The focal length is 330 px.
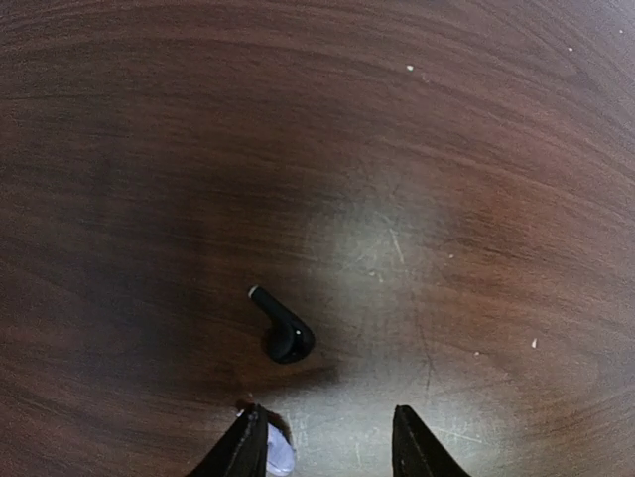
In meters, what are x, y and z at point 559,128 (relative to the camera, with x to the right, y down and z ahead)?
(0.137, -0.071, 0.156)

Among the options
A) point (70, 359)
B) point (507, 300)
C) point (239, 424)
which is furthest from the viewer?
point (507, 300)

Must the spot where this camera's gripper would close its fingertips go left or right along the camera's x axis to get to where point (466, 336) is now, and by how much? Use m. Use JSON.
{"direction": "right", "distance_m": 0.063}

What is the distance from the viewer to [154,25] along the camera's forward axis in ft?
0.40

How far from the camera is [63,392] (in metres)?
0.11

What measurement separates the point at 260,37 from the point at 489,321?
0.17m

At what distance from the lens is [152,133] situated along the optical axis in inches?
4.82

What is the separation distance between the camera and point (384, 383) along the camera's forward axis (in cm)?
13.4

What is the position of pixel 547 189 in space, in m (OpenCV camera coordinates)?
(0.119, -0.032, 0.152)

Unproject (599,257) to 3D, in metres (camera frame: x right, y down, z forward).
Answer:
(0.168, 0.006, 0.159)

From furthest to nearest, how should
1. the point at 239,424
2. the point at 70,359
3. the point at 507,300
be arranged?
the point at 507,300
the point at 70,359
the point at 239,424

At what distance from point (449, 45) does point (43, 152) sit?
0.21 metres

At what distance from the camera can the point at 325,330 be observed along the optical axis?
0.430ft

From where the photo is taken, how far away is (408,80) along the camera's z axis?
141 millimetres

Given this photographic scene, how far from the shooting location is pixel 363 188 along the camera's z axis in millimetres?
136

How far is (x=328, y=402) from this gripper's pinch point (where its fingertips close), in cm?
3.9

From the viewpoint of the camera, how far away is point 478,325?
142mm

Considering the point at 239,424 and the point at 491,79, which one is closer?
the point at 239,424

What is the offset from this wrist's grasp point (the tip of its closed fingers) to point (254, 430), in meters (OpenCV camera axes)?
(-0.020, -0.004, -0.014)

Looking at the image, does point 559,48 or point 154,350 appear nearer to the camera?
point 154,350

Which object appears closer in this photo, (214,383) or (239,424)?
(239,424)

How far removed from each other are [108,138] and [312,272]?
4.20 inches

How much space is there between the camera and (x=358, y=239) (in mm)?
134

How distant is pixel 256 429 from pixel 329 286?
0.211 feet

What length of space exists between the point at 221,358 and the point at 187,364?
1.5 centimetres

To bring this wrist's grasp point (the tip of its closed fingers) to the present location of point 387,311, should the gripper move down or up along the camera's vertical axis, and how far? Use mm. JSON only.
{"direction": "up", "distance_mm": 27}

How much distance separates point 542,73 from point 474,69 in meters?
0.06
